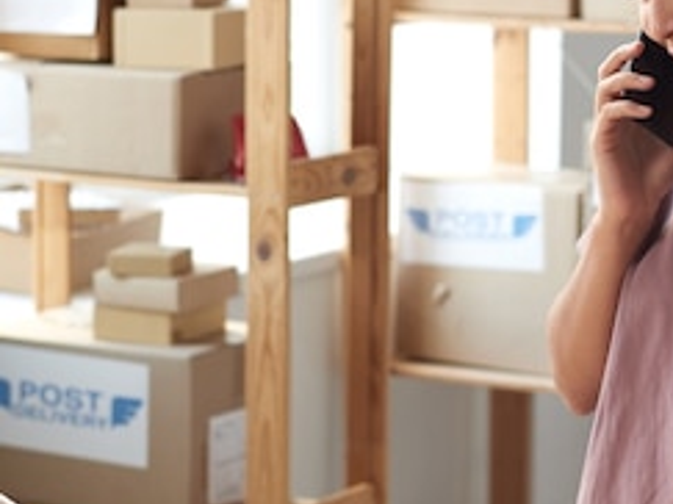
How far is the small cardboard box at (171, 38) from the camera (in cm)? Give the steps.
Edges: (112, 40), (244, 37)
True size ≈ 18.9 cm
Size in pixels = √((244 − 112)² + (40 − 37)²) = 132 px
Focal length ≈ 2630 px
Depth = focal length × true size ÷ size in pixels = 2630 × 18.9 ÷ 132 = 376.6 cm
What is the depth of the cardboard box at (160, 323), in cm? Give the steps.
Edges: (93, 325), (225, 323)
True size ≈ 19.4 cm
Size in pixels = √((225 − 93)² + (325 − 323)²) = 132 px
Depth = focal length × true size ÷ size in pixels = 2630 × 19.4 ÷ 132 = 386.5 cm
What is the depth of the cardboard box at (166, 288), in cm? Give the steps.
Edges: (93, 291), (237, 289)
True size ≈ 21.1 cm
Size in pixels = √((237 − 93)² + (291 − 289)²) = 144 px
Depth = focal length × true size ÷ size in pixels = 2630 × 21.1 ÷ 144 = 385.4 cm
